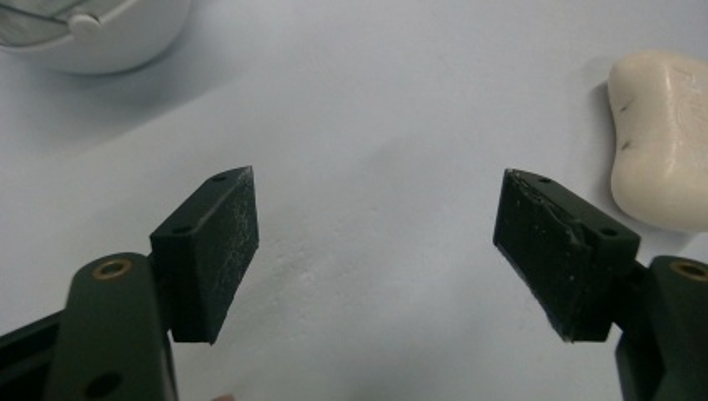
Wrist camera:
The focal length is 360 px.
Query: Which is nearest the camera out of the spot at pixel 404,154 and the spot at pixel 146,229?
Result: spot at pixel 146,229
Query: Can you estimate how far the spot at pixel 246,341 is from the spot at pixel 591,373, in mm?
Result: 143
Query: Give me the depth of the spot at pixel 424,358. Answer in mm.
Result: 146
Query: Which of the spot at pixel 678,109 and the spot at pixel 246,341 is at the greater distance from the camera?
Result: spot at pixel 678,109
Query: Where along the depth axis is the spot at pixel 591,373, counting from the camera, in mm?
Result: 151
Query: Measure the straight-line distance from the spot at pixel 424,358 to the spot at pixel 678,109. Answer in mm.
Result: 161
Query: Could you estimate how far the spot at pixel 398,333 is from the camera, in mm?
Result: 148
